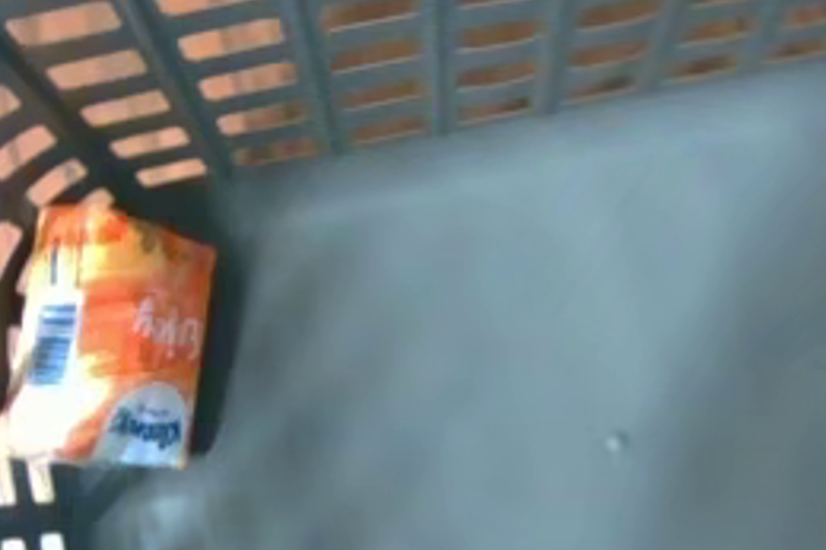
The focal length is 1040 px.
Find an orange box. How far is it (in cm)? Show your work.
Position in the image: (106, 364)
Edges: (91, 464), (127, 218)
Size in pixels = sqrt((127 - 91)^2 + (464 - 218)^2) = 249 px
Physical size ≈ 7.3 cm
Distance from the camera = focal length * physical size / size in pixels = 1040 * 7.3 / 249 = 30.5 cm
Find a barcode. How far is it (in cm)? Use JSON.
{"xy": [65, 313], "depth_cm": 29.9}
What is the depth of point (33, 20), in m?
0.242
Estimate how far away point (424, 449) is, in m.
0.350
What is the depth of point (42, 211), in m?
0.311
